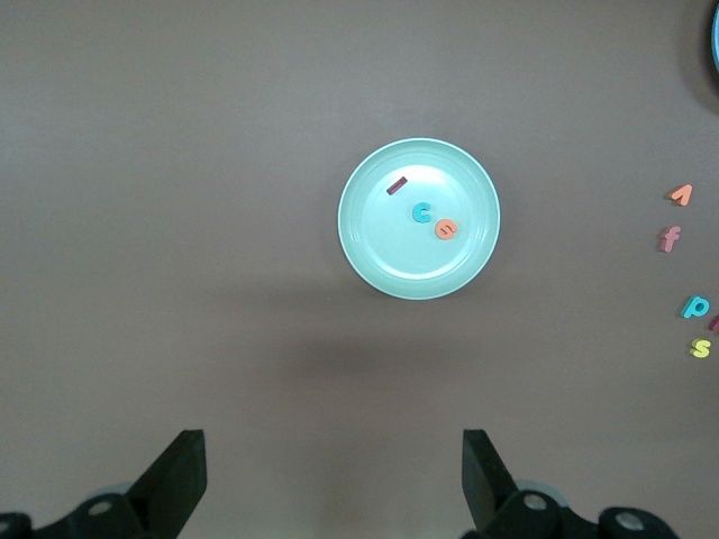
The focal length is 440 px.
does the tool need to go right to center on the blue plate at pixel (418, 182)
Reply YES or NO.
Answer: YES.
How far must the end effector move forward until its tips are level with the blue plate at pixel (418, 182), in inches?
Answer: 15
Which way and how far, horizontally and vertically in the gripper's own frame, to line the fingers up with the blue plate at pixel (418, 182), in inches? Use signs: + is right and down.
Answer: [3, -6]
